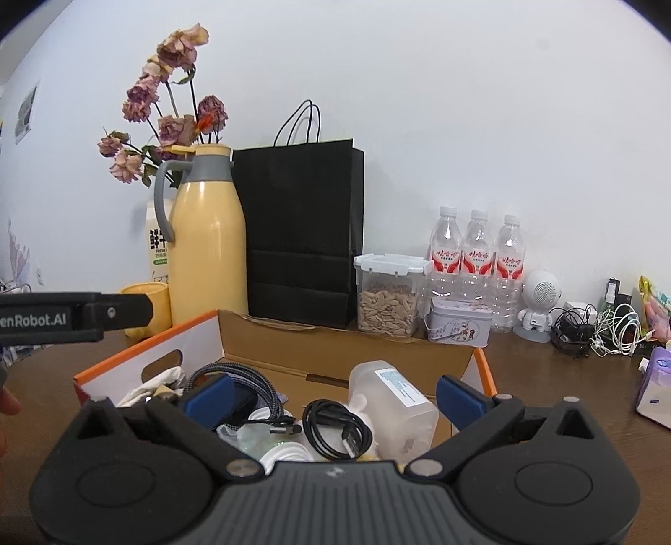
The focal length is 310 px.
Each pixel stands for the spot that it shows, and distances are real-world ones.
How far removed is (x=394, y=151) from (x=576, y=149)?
0.397m

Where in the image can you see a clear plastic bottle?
(394, 402)

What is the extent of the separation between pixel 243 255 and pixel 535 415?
0.485 meters

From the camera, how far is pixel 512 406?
7.9 cm

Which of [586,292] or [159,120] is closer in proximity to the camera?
[159,120]

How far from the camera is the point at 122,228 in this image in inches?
31.01

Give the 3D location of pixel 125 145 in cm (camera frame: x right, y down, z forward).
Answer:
(-50.4, -37.5, 54.7)

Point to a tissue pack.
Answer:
(654, 385)

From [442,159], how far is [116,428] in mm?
623

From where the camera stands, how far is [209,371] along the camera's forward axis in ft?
0.854

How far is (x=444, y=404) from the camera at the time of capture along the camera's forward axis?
4.82 inches

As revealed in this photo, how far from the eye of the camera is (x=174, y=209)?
425 mm

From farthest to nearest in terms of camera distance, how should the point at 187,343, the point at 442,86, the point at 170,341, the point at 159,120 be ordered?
the point at 442,86
the point at 159,120
the point at 187,343
the point at 170,341

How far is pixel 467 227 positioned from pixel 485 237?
39mm

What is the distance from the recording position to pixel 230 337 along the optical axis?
39.5 cm

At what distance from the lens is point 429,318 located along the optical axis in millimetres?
503

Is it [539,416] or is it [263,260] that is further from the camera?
[263,260]

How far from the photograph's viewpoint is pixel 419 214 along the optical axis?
1.886 ft

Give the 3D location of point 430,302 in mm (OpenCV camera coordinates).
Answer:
(164, -1, 532)

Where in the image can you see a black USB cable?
[335,427]
